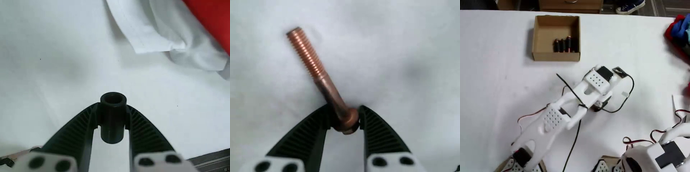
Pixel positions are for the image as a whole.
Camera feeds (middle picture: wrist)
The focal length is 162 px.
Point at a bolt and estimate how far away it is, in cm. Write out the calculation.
Location: (314, 68)
Edges: (298, 27), (352, 132)
Span in the image = sqrt((352 - 298)^2 + (132 - 27)^2) = 118 px
Physical span ≈ 8.5 cm
Depth = focal length * physical span / span in the image = 162 * 8.5 / 118 = 11.7 cm
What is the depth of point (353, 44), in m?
0.110
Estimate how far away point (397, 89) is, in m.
0.134
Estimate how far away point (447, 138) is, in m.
0.175
